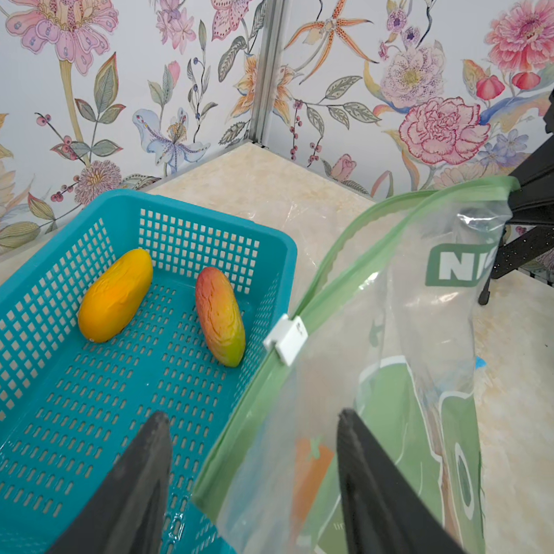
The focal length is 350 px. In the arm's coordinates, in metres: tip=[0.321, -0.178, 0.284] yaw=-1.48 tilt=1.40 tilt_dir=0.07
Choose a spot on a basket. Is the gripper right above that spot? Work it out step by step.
Basket: at (194, 241)
Where the gripper would land: below the picture
Offset right in the picture ~ -0.055 m
Offset up in the picture ~ 0.322 m
Picture right, in the arm's axes = (cos(yaw), sin(yaw)) = (cos(-1.48), sin(-1.48)) = (0.091, -0.996)
Picture up, in the arm's axes = (-sin(yaw), cos(yaw)) = (0.996, 0.091)
Move = offset right * picture right + offset up * picture up = -0.055 * (0.091, -0.996) + 0.322 * (0.996, 0.091) = (0.316, 0.084) m
New position = tip + move = (0.321, -0.178) + (0.316, 0.084) = (0.637, -0.094) m
Distance to move = sqrt(0.316**2 + 0.084**2) = 0.327 m
Lined up (within 0.02 m)? 0.327 >= 0.02, so no
